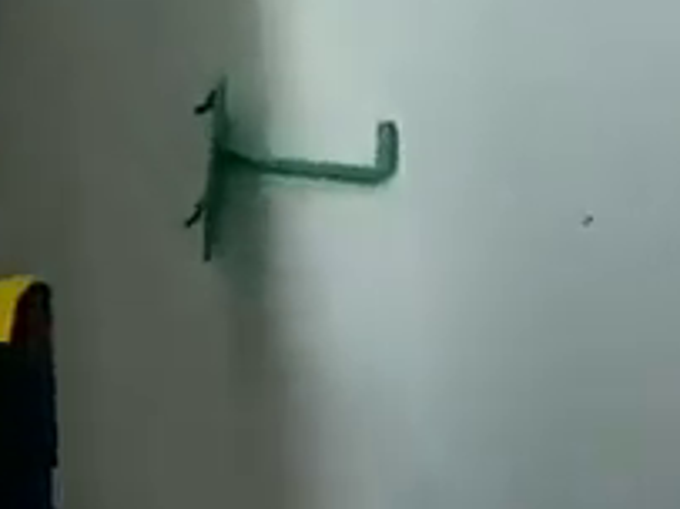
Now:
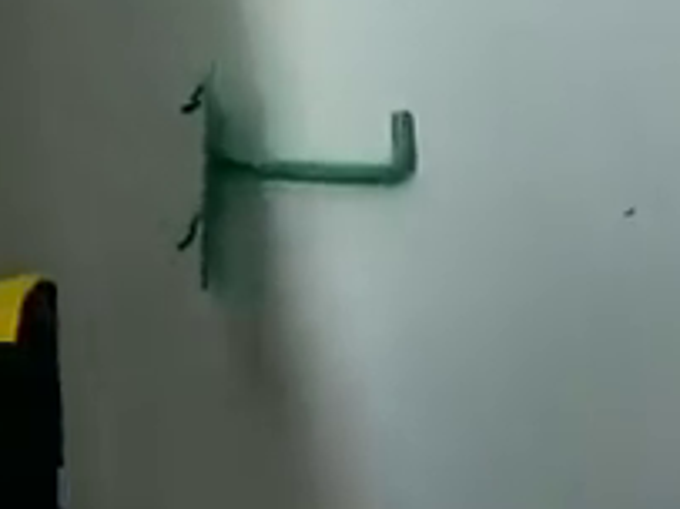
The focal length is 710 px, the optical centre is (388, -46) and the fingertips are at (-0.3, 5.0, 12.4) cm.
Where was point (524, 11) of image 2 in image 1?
[507, 36]
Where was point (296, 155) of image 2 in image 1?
[293, 154]
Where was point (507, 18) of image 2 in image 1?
[491, 41]
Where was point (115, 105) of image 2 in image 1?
[140, 112]
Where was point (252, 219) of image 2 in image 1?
[252, 209]
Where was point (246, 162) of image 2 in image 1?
[248, 158]
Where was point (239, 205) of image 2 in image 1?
[240, 197]
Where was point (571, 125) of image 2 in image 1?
[544, 138]
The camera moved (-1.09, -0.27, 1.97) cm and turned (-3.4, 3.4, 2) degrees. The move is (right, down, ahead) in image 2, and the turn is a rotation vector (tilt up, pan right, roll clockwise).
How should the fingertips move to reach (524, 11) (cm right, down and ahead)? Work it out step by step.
Match in image 1: (507, 36)
Lens distortion: small
With the camera's turn undone = (507, 36) rotated by (3.4, -3.4, -2) degrees = (466, -10)
Shift in x = 466 - 524 = -58 px
Pixels from centre = 466 - 388 = 78 px
Depth = (focal length · move right - pixels from centre · move ahead) / shift = (710 · (-1.09) - 78 · 1.97) / (-58) = (-773.9 - 153.66) / (-58) = -927.56 / (-58) = 16.0 cm
Right of the camera = (x - centre x) · depth / focal length = (524 - 388) · 16.0 / 710 = 3.1 cm
Down from the camera = (y - centre y) · depth / focal length = (11 - (-46)) · 16.0 / 710 = 1.3 cm
Offset = (right, down, depth) - fingertips = (3.1, 1.3, 16.0) - (-0.3, 5.0, 12.4) = (3.4, -3.7, 3.6) cm
Would closing now pinch that exact spot? no
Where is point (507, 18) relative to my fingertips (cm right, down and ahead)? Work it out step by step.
Match in image 1: (491, 41)
Lens distortion: small
With the camera's turn undone = (491, 41) rotated by (3.4, -3.4, -2) degrees = (450, -5)
Shift in x = 450 - 507 = -57 px
Pixels from centre = 450 - 388 = 62 px
Depth = (focal length · move right - pixels from centre · move ahead) / shift = (710 · (-1.09) - 62 · 1.97) / (-57) = (-773.9 - 122.14) / (-57) = -896.04 / (-57) = 15.7 cm
Right of the camera = (x - centre x) · depth / focal length = (507 - 388) · 15.7 / 710 = 2.6 cm
Down from the camera = (y - centre y) · depth / focal length = (18 - (-46)) · 15.7 / 710 = 1.4 cm
Offset = (right, down, depth) - fingertips = (2.6, 1.4, 15.7) - (-0.3, 5.0, 12.4) = (2.9, -3.6, 3.3) cm
Would closing now pinch that exact spot? no
